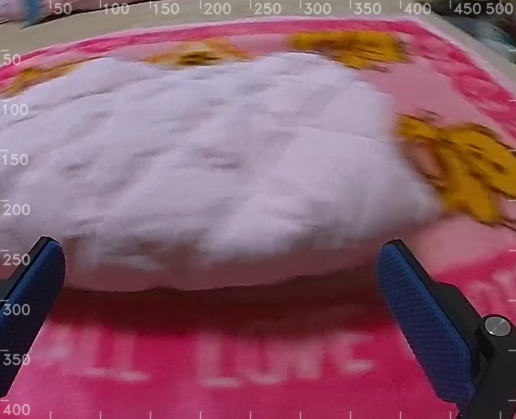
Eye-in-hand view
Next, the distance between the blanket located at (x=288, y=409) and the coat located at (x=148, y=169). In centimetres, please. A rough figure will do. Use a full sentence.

Taking depth into account, the blanket located at (x=288, y=409) and the coat located at (x=148, y=169) are 19 cm apart.

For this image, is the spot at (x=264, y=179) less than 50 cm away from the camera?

Yes.

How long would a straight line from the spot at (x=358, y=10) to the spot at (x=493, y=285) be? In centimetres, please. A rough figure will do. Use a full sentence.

A straight line from the spot at (x=358, y=10) to the spot at (x=493, y=285) would be 88 cm long.

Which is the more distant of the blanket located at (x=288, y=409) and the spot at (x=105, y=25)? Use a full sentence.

Of the blanket located at (x=288, y=409) and the spot at (x=105, y=25), the more distant from the viewpoint is the spot at (x=105, y=25).

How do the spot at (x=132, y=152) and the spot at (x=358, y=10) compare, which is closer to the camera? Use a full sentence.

Comparing the spot at (x=132, y=152) and the spot at (x=358, y=10), the smaller distance from the camera belongs to the spot at (x=132, y=152).

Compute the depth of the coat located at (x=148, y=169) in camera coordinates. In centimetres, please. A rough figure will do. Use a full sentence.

The range from the camera to the coat located at (x=148, y=169) is 26 cm.

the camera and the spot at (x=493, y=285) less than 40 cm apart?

Yes.

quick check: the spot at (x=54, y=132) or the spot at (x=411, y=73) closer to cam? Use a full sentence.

Between the spot at (x=411, y=73) and the spot at (x=54, y=132), the nearer to the camera turns out to be the spot at (x=54, y=132).

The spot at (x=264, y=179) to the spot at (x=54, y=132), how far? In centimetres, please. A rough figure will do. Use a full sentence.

The spot at (x=264, y=179) and the spot at (x=54, y=132) are 18 cm apart.

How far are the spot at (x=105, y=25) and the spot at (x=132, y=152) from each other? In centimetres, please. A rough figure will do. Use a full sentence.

A string stretched from the spot at (x=105, y=25) to the spot at (x=132, y=152) would measure 101 cm.

